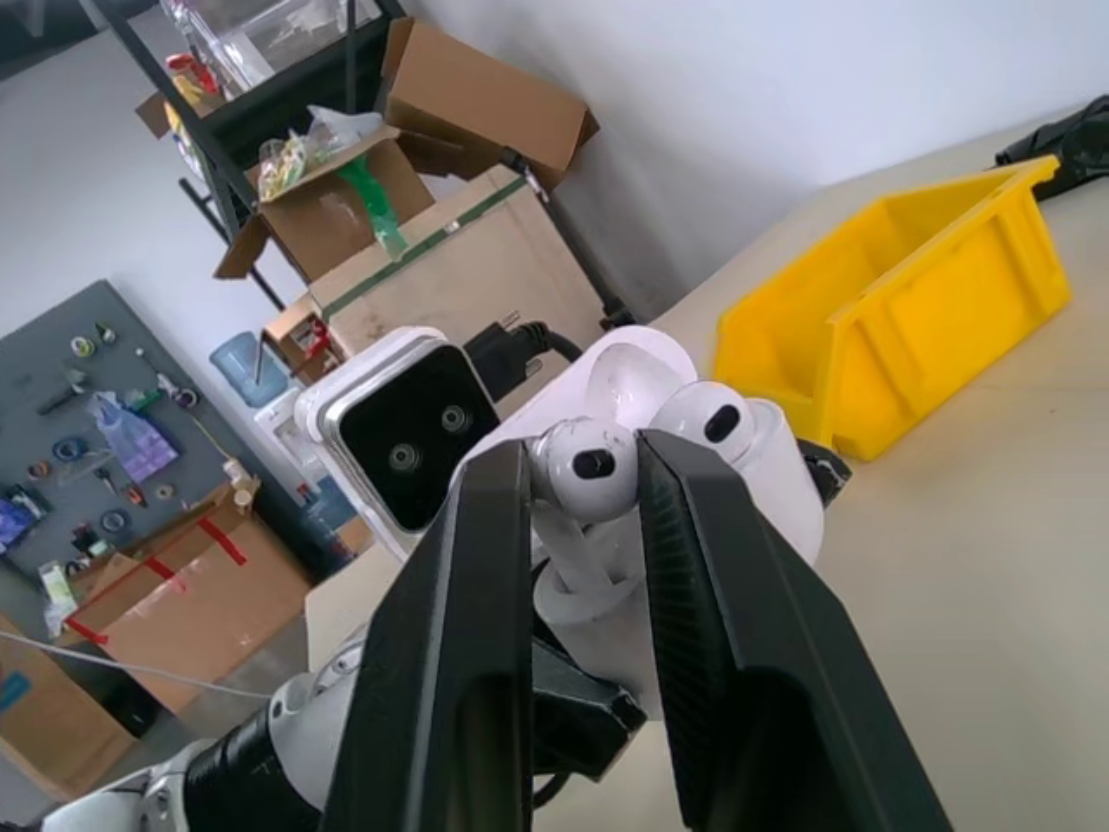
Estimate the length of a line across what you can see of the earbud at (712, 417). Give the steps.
Real size ≈ 1.5 cm
Edge pixels: (671, 398), (755, 437)
Apparent size = √((755 - 671)² + (437 - 398)²) = 93 px
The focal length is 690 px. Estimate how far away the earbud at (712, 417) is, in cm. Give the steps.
Depth = focal length × real size / apparent size = 690 × 1.5 / 93 = 11.1 cm
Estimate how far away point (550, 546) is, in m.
0.109
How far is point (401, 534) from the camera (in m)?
0.189
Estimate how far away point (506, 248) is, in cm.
115.9
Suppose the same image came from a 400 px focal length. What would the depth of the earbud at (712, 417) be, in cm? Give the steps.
Depth = focal length × real size / apparent size = 400 × 1.5 / 93 = 6.5 cm
